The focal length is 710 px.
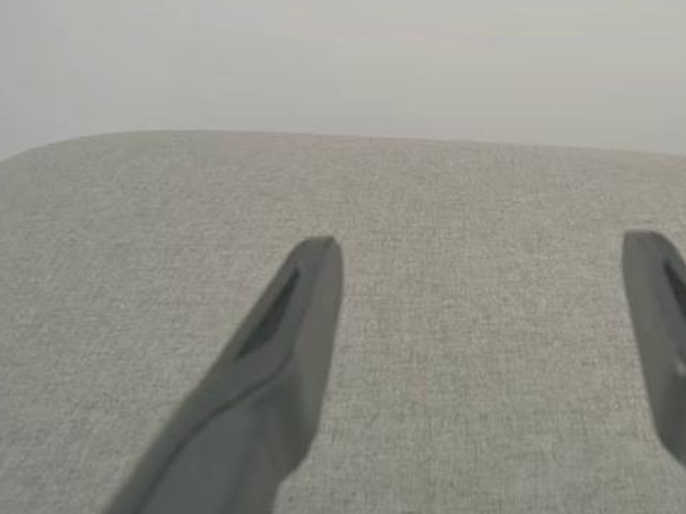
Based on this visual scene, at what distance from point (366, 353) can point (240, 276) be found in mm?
80

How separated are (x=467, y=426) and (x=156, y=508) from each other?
20.5cm

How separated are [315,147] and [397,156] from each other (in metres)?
0.056

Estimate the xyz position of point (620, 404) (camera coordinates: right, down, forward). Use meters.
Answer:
(0.104, 0.057, 0.265)

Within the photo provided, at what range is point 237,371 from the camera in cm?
8.8

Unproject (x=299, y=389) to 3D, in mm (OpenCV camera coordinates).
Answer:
(-5, 15, 91)

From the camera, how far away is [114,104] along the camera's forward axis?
27.49 inches

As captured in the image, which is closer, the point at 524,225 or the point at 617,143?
the point at 524,225

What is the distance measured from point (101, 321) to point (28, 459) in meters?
0.071

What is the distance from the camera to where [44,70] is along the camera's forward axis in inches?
27.05

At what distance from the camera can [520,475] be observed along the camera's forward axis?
0.812 feet

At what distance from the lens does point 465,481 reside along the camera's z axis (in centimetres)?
24.9

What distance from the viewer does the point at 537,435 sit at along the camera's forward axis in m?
0.259

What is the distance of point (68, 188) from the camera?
1.464 feet

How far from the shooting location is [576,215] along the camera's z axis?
1.211 feet

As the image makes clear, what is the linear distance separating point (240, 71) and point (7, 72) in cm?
21.0

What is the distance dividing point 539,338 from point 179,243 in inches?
7.32

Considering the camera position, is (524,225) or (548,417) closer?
(548,417)

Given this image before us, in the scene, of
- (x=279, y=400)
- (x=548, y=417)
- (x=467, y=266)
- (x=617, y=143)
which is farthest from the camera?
(x=617, y=143)

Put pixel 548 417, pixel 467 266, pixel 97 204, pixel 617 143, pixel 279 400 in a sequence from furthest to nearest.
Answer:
pixel 617 143 → pixel 97 204 → pixel 467 266 → pixel 548 417 → pixel 279 400

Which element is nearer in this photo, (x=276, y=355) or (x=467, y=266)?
(x=276, y=355)

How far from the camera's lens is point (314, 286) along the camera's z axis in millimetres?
100

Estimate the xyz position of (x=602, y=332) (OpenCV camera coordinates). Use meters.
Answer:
(0.109, 0.033, 0.294)
